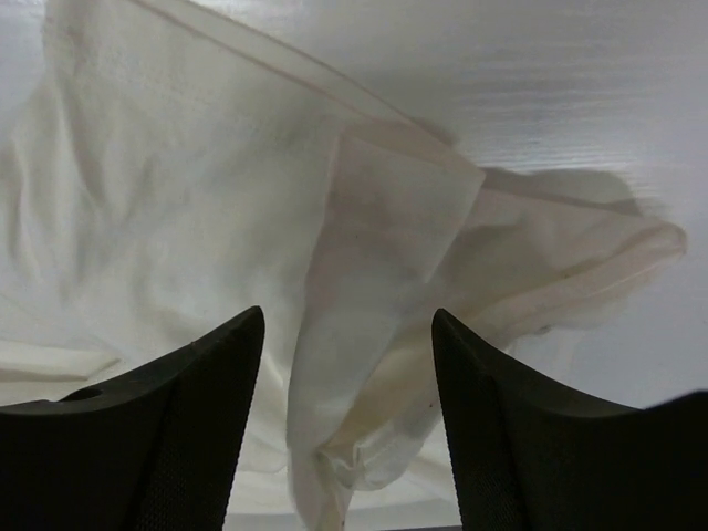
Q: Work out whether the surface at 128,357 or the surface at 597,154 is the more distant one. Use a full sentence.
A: Of the surface at 128,357 and the surface at 597,154, the one sitting further away is the surface at 128,357.
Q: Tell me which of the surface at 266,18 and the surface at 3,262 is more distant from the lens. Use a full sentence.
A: Of the surface at 266,18 and the surface at 3,262, the one with the larger depth is the surface at 3,262.
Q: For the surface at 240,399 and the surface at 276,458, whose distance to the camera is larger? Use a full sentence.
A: Between the surface at 276,458 and the surface at 240,399, the one that lies farther from the camera is the surface at 276,458.
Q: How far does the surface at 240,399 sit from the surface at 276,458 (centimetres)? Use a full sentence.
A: Measured point to point, the surface at 276,458 and the surface at 240,399 are 12.4 centimeters apart.
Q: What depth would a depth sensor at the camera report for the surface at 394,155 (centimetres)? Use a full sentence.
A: The camera's distance to the surface at 394,155 comes out to 14.0 centimeters.
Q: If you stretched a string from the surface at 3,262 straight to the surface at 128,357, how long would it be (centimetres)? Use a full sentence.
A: In the real scene, the surface at 3,262 and the surface at 128,357 are separated by 6.0 centimeters, point to point.
